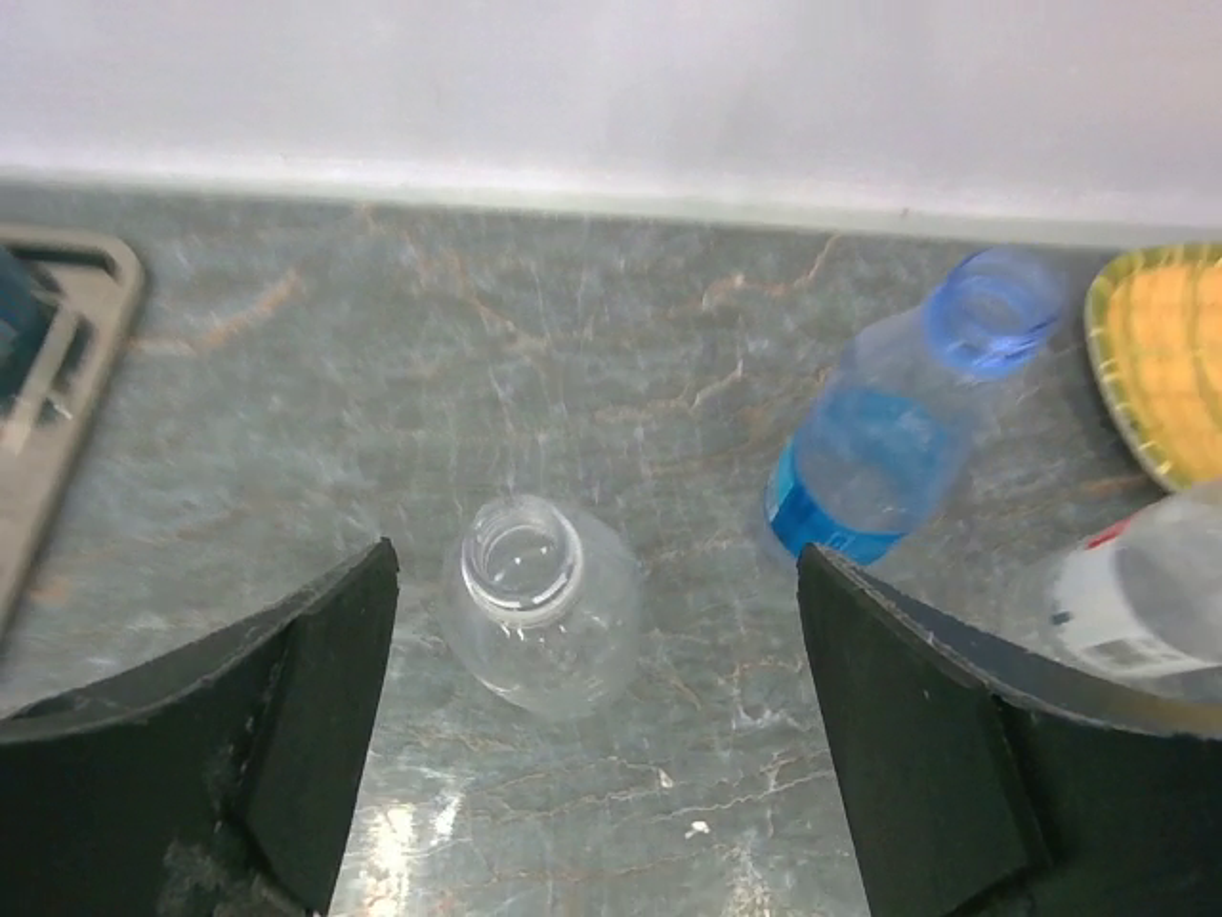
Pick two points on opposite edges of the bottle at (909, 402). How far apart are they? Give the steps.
Physical size ≈ 5.0 cm
Edges: (841, 358), (971, 443)
Size in the image = √((971 − 841)² + (443 − 358)²) = 155 px
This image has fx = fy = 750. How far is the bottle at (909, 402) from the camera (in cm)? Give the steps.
Depth = focal length × physical size ÷ size in the image = 750 × 5.0 ÷ 155 = 24.2 cm
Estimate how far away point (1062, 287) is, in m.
0.461
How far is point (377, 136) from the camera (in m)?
0.469
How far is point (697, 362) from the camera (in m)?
0.439
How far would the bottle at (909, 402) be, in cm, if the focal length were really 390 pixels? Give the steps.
Depth = focal length × physical size ÷ size in the image = 390 × 5.0 ÷ 155 = 12.6 cm
